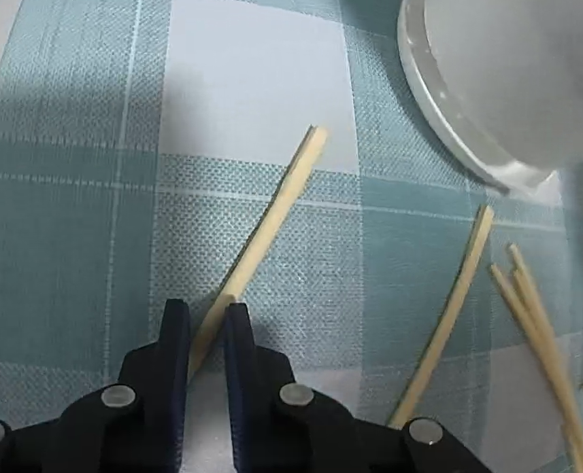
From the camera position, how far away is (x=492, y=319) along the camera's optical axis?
0.180 m

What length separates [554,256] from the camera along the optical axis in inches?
8.17

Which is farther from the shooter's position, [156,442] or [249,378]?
[249,378]

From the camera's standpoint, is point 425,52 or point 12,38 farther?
point 425,52

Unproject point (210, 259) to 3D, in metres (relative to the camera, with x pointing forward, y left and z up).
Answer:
(0.135, 0.026, -0.008)

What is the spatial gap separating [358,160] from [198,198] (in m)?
0.066

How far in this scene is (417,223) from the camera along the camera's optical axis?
170mm

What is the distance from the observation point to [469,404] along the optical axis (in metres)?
0.170

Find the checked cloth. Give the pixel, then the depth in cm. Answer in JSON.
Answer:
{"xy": [258, 49], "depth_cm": 15.5}

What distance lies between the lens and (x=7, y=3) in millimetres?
501

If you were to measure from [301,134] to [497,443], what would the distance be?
0.176 metres

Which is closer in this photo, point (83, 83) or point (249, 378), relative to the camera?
point (249, 378)

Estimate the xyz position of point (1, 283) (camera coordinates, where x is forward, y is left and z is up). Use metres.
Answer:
(0.108, 0.089, -0.016)

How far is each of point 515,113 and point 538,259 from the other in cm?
10.3

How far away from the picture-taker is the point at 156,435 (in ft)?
0.229

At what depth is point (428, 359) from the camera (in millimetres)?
159

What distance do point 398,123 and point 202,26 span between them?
0.300ft

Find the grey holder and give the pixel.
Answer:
(543, 22)

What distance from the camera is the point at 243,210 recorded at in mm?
142
